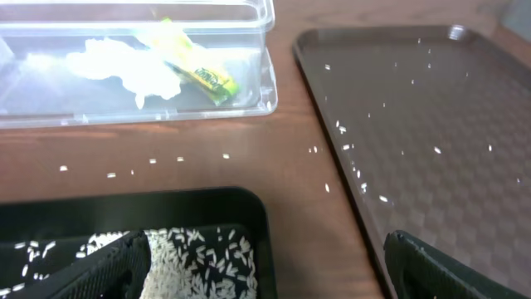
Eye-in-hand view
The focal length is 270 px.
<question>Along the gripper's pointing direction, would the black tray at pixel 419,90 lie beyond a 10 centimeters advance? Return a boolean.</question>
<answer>True</answer>
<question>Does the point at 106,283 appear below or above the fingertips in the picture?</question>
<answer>Below.</answer>
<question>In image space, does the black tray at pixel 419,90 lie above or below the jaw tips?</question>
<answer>Above.</answer>
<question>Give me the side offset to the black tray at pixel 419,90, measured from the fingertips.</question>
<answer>Right by 18.9 centimeters.</answer>
